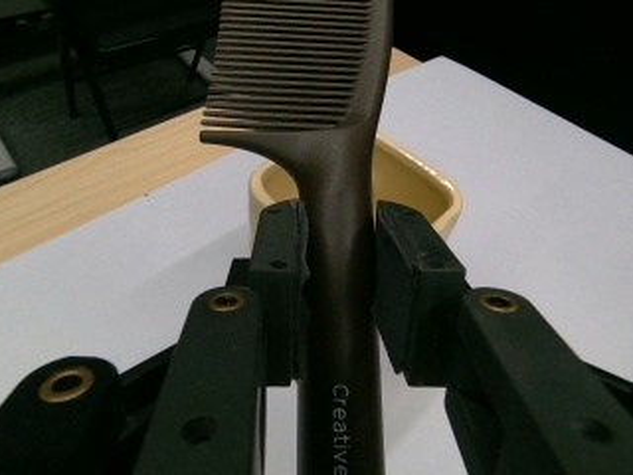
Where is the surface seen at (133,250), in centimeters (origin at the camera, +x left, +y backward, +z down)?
(12.7, -29.3, 0.9)

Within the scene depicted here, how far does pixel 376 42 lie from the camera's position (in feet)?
0.400

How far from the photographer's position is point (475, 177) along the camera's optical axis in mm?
386

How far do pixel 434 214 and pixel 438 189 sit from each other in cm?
1.3

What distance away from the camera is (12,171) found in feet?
3.780

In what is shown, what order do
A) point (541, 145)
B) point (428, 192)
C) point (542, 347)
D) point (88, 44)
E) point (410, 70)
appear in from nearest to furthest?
point (542, 347)
point (428, 192)
point (541, 145)
point (410, 70)
point (88, 44)

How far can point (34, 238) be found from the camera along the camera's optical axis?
0.315 metres

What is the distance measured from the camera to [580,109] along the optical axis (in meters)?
0.914

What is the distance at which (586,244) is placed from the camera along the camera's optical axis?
1.138ft

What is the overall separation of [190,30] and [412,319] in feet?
3.526

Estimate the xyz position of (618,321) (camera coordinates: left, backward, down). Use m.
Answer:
(-0.211, -0.302, 0.059)

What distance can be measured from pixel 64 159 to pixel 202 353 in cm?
138.9

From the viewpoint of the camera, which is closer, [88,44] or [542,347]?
[542,347]

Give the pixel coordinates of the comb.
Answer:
(337, 187)

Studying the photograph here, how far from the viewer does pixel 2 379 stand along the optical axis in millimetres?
228

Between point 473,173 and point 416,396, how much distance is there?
222 millimetres

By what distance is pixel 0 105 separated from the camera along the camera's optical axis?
4.393 feet

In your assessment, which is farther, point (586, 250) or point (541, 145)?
point (541, 145)
